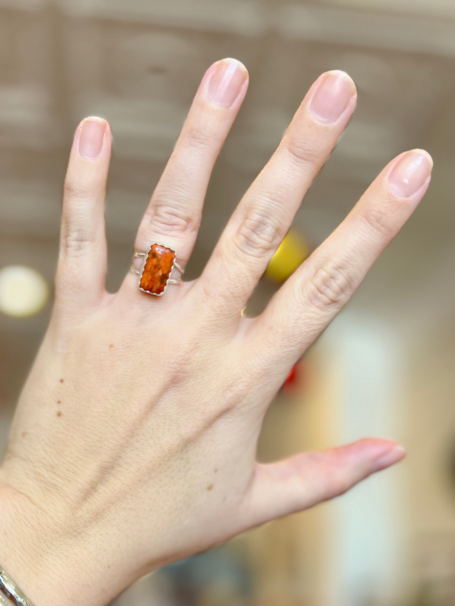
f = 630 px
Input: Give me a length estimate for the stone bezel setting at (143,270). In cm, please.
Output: 1.5
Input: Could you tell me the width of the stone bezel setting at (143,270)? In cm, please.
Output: 0.9
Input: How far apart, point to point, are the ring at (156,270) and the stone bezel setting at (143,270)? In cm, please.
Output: 0.4
